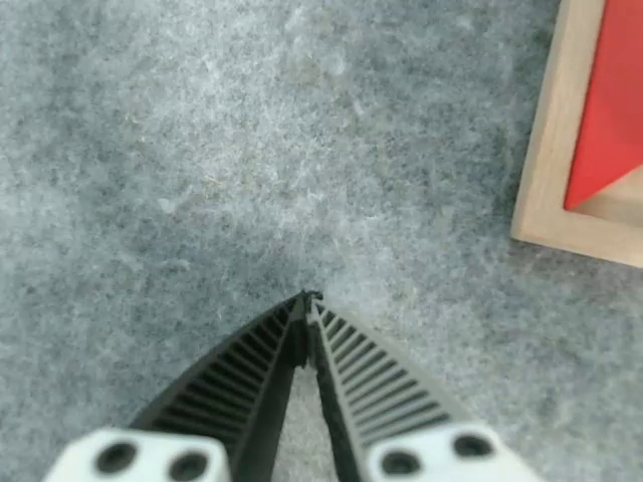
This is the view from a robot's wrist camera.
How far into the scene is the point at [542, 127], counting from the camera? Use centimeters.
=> It's roughly 12.6 cm from the lens.
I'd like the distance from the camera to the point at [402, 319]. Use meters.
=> Roughly 0.133 m from the viewpoint.
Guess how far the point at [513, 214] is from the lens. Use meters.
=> The camera is 0.133 m from the point at [513, 214].
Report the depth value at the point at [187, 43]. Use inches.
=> The point at [187, 43] sits about 5.7 in away.
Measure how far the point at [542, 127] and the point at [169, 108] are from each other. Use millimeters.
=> Around 111 mm, point to point.
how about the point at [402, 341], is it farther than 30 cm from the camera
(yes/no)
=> no
